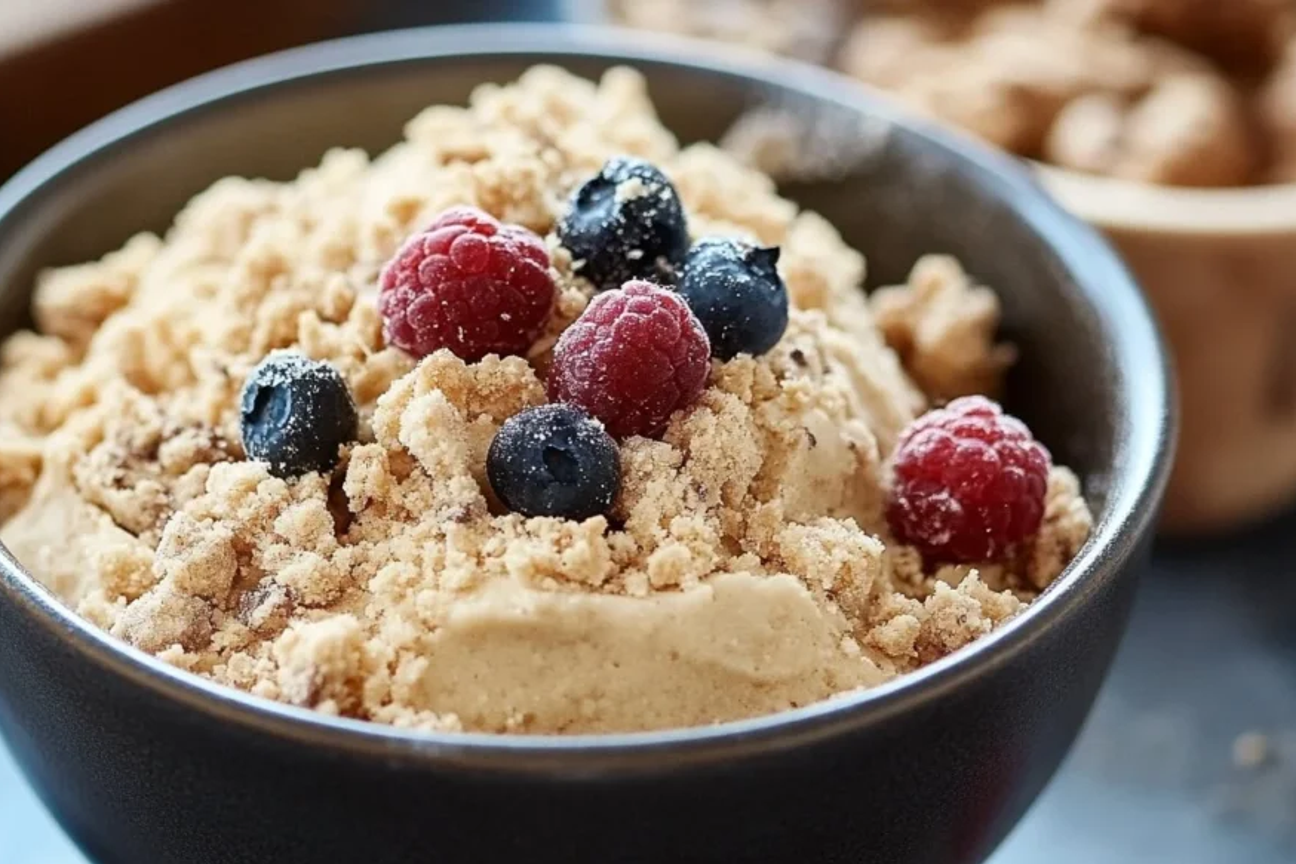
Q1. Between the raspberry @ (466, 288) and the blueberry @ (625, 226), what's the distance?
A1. around 21 mm

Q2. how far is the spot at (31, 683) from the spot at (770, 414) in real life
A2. around 82 mm

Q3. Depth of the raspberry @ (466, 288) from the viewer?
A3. around 284 mm

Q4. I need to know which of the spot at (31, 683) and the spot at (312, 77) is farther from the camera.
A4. the spot at (312, 77)

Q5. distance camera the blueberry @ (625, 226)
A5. around 293 mm

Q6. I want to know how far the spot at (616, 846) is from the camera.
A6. around 256 mm

